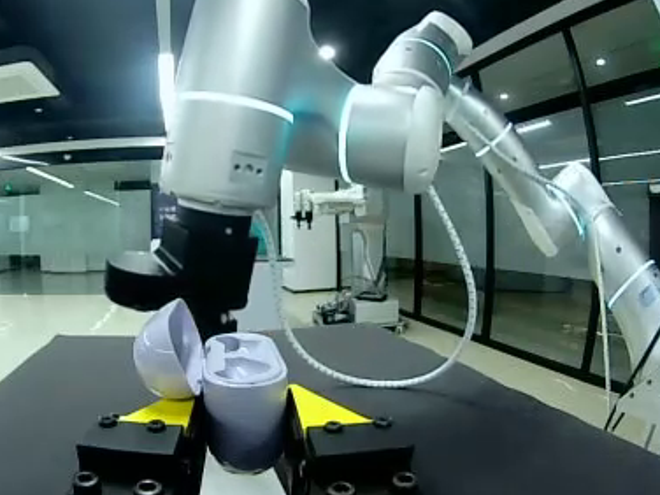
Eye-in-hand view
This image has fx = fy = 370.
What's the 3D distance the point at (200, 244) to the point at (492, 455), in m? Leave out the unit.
0.314
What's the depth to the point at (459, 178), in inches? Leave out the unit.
128.9
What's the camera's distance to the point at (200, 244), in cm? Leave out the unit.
25.7
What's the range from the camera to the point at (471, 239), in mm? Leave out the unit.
3127
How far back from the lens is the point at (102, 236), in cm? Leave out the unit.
432.3
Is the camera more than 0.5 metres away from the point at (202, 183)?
no
